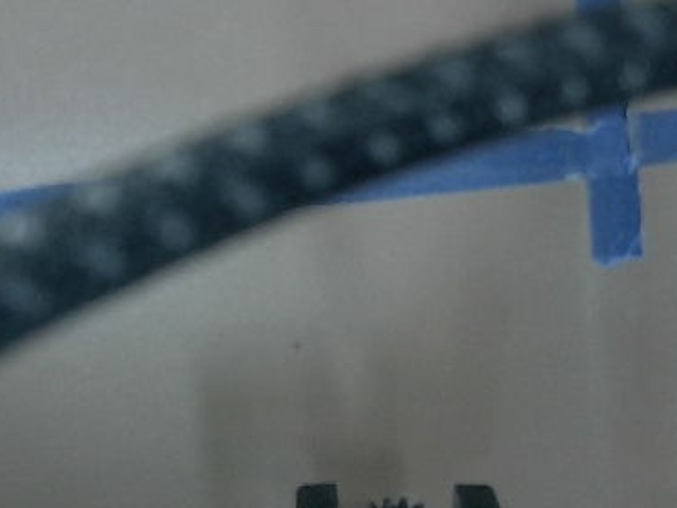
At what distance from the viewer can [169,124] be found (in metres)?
0.15

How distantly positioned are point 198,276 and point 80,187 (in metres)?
0.03

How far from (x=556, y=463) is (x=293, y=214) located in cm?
7.2

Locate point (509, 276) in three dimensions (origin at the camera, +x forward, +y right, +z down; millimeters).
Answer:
(161, 32, 4)

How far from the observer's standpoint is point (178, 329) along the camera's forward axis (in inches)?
6.25

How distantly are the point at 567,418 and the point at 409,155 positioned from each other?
0.199ft

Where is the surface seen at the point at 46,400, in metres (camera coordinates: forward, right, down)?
(0.160, -0.055, 0.028)

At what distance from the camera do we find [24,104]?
15.1 centimetres

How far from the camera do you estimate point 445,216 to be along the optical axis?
158 mm

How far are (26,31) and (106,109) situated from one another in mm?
19

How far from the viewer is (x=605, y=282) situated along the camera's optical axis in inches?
6.39

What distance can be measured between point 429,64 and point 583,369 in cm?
6.6

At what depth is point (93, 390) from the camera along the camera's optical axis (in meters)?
0.16

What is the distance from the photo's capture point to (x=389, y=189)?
0.16 meters

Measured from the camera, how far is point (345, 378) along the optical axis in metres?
0.16

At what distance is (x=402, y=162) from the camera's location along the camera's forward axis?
155mm

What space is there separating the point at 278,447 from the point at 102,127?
0.226 feet

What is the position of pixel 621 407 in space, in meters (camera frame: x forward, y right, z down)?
(0.166, 0.056, 0.030)
